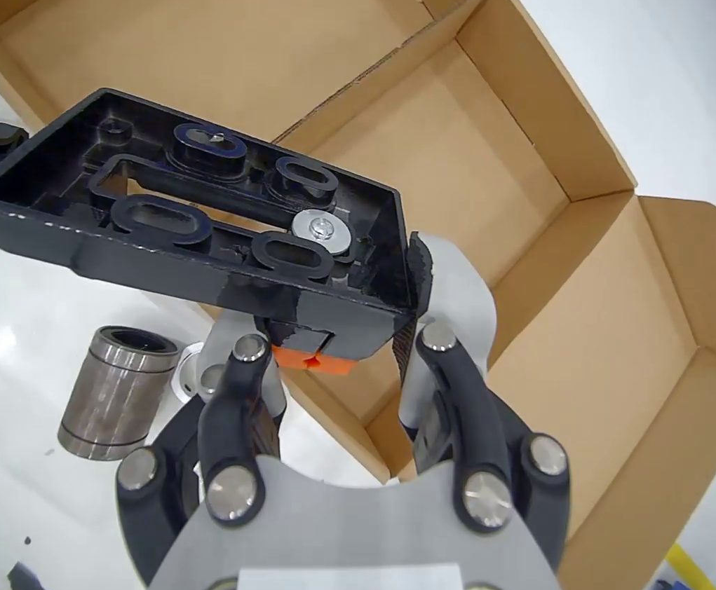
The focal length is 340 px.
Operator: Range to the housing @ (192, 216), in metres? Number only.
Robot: 0.088
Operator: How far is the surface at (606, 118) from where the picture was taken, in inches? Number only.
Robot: 14.7
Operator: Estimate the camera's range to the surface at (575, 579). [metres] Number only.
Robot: 0.289
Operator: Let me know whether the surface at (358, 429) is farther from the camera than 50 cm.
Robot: no
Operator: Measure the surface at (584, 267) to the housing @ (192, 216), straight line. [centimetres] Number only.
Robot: 28.0
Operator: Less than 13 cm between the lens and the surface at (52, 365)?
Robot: no
